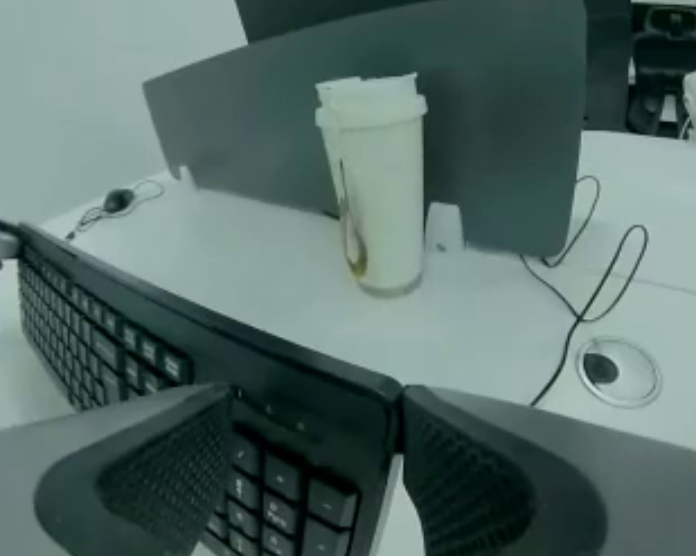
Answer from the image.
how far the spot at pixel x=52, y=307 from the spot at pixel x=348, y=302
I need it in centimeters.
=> My estimate is 24.8 cm.
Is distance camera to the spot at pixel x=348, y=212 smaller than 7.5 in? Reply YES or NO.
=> NO.
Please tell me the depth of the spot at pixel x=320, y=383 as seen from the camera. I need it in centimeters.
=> It's 11.0 cm away.
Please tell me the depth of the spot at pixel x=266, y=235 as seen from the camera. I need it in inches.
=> Depth: 18.5 in.
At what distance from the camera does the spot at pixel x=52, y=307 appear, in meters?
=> 0.192 m.
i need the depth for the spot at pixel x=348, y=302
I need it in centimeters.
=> Maybe 33.4 cm.
